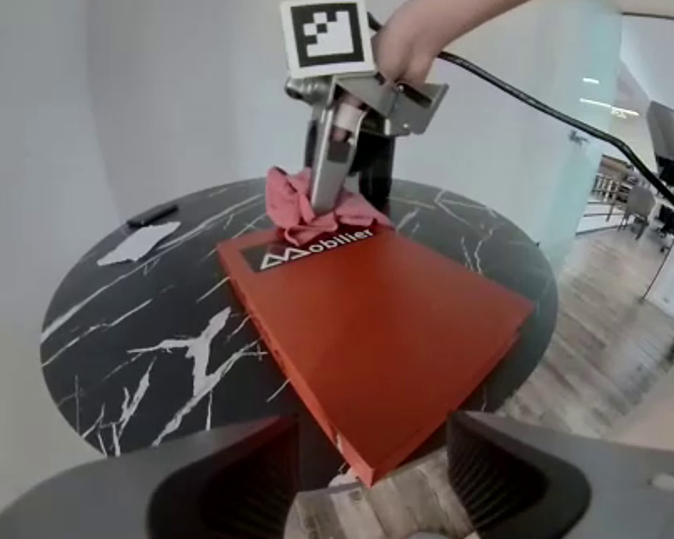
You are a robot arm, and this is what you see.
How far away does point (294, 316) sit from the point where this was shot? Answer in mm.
around 161mm
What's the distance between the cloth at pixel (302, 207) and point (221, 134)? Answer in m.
around 0.782m
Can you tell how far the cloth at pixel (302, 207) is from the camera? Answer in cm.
around 25.3cm
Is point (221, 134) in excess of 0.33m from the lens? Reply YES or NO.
YES
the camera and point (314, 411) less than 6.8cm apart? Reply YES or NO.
NO
